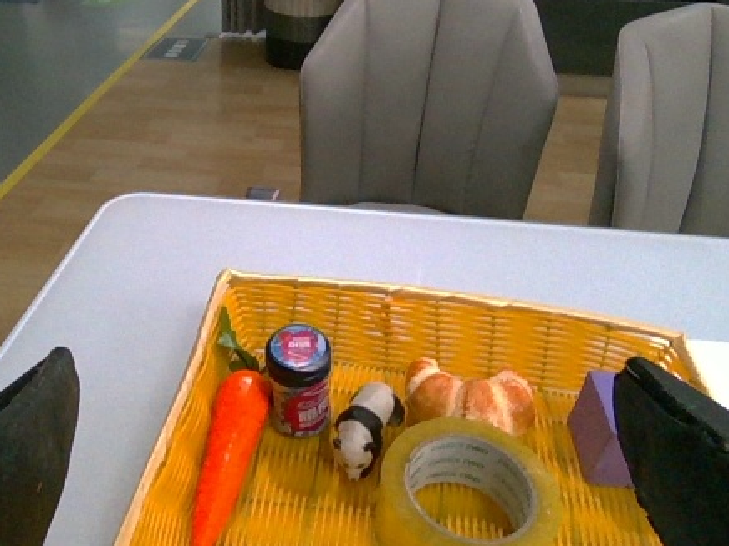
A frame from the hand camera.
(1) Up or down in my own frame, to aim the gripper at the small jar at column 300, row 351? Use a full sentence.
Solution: In the gripper's frame, the vertical direction toward the small jar at column 300, row 351 is down.
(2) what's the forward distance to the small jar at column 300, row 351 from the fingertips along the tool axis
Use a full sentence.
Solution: For the fingertips to be even with the small jar at column 300, row 351, the arm must advance 288 mm.
